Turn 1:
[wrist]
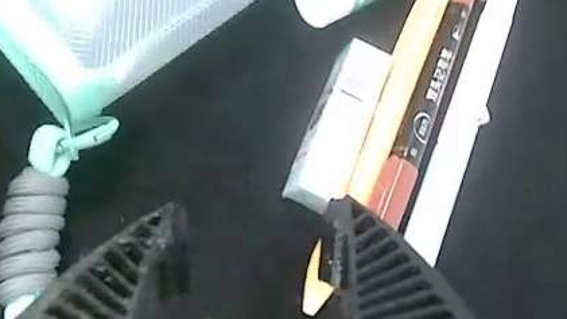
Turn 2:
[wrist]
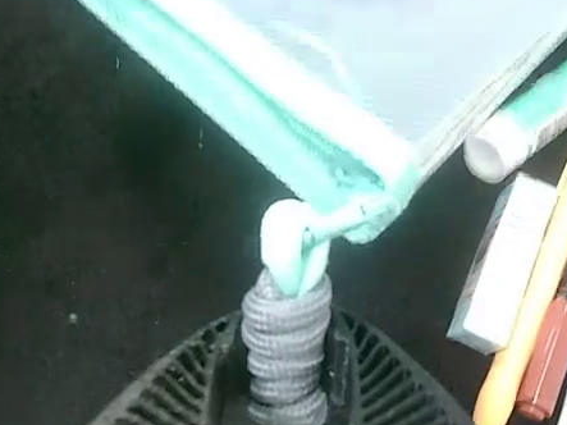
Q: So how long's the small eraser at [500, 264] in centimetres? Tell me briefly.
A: Physically, the small eraser at [500, 264] is about 6.5 cm in length.
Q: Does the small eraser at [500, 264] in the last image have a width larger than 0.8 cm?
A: yes
